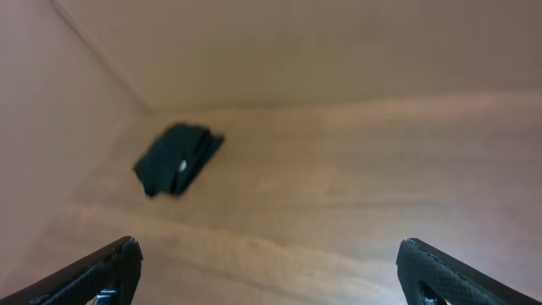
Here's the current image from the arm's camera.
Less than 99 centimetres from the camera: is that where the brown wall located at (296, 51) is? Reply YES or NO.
YES
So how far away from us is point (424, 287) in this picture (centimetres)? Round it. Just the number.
8
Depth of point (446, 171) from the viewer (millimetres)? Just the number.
475
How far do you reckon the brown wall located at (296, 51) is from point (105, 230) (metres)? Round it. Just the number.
0.67
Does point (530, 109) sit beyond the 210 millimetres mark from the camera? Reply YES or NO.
YES
